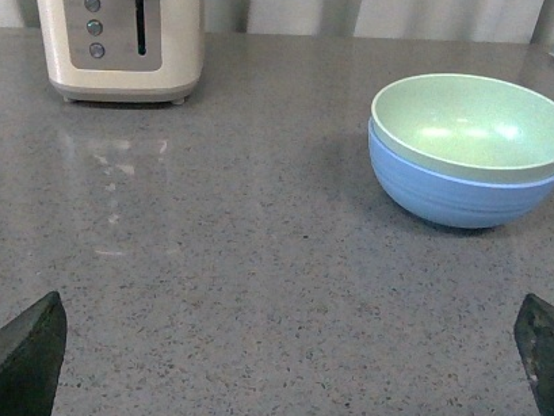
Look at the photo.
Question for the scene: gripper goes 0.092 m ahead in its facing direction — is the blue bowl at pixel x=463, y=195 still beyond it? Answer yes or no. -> Yes
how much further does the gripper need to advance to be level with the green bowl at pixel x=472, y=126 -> 0.317 m
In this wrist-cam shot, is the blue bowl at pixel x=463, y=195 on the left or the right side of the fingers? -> Right
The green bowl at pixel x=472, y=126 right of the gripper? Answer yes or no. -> Yes
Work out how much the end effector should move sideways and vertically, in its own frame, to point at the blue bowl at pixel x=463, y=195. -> Right 0.131 m and down 0.093 m
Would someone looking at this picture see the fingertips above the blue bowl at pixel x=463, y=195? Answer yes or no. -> No
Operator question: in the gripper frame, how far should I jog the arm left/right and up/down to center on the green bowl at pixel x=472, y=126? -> Right 0.178 m and down 0.093 m
